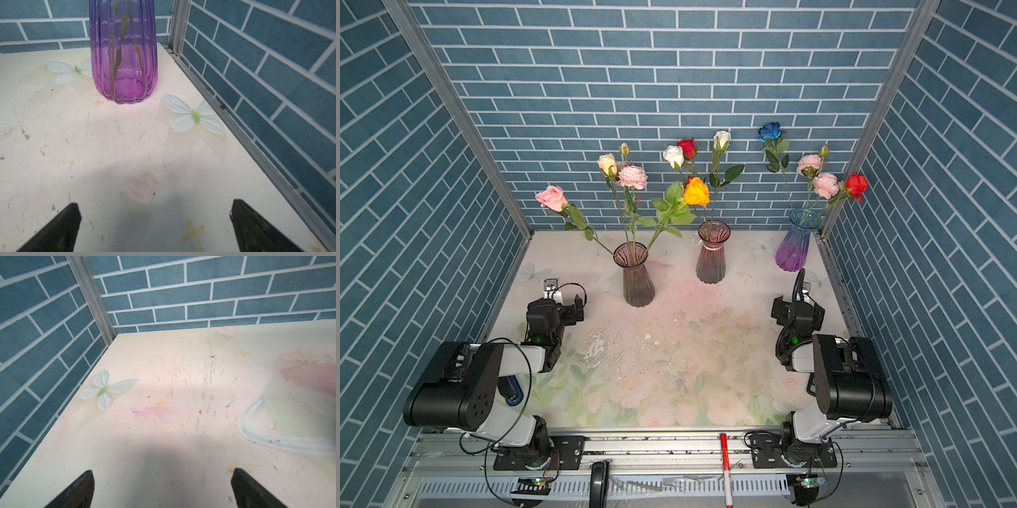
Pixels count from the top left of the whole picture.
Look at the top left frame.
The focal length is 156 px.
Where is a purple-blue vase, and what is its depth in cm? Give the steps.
Location: (123, 46)
Endpoints: (90, 40), (156, 37)
Apparent size = sqrt((156 - 90)^2 + (40 - 37)^2) = 66 px
Actual size ≈ 9.1 cm
Depth = focal length * actual size / apparent size = 156 * 9.1 / 66 = 21.5 cm
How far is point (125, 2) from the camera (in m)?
0.189
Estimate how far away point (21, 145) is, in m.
0.196
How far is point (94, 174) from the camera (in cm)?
18.2
